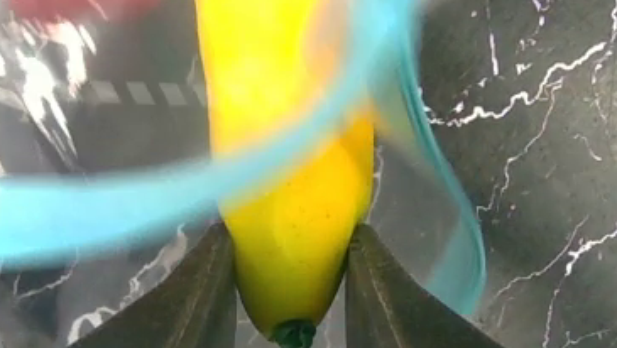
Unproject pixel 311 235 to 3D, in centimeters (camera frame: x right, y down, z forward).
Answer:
(0.1, 1.1, 13.6)

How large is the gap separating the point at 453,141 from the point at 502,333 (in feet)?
0.262

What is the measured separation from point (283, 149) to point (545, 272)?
0.187 meters

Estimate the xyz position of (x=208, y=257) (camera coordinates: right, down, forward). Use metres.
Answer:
(-0.016, 0.014, 0.122)

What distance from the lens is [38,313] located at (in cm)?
36.5

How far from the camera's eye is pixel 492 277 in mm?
298

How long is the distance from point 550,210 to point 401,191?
5.9 centimetres

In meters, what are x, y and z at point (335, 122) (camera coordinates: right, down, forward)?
(0.005, -0.010, 0.145)

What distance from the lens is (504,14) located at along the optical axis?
29.6 centimetres

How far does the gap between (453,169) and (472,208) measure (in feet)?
0.057

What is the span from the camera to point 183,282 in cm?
11.0

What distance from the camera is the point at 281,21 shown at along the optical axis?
14.8 cm

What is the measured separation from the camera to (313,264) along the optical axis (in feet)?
0.449

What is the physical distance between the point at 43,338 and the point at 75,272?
1.50 inches

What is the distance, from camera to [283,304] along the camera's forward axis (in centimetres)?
13.8

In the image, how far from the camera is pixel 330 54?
151 mm

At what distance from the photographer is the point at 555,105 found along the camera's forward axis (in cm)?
29.0
